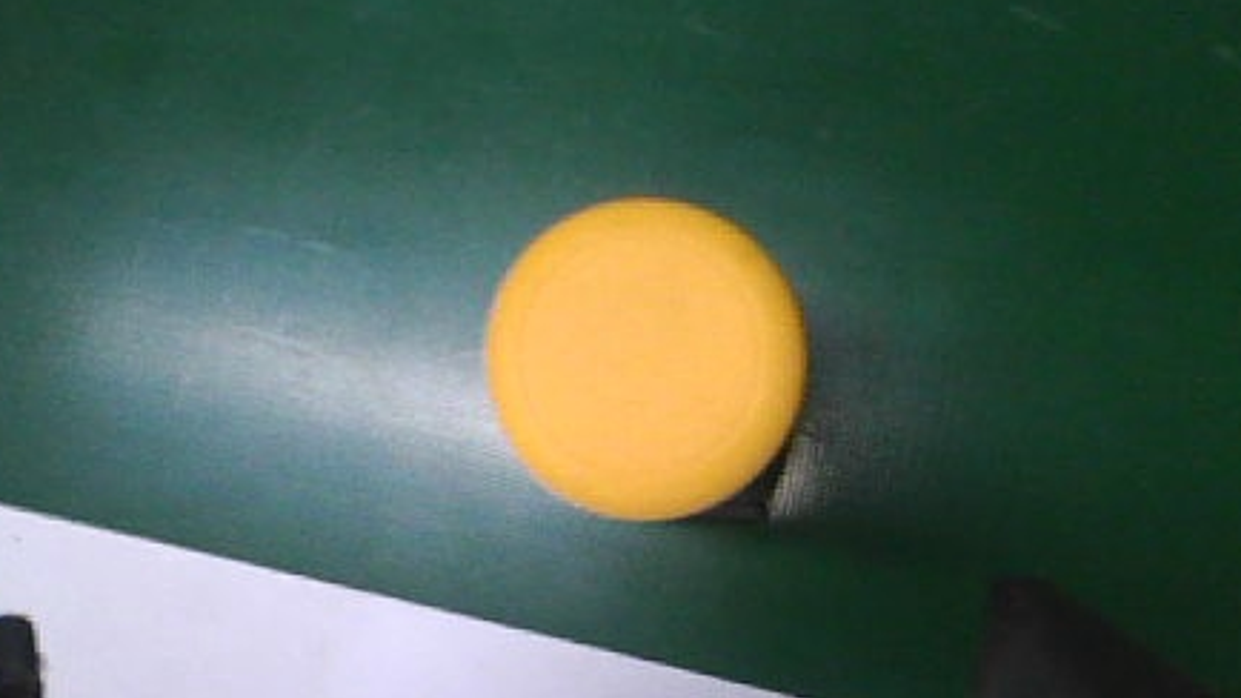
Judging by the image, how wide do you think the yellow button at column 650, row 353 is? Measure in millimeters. That'd be about 35mm.
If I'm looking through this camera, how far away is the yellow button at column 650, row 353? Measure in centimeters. 15.1cm or so.
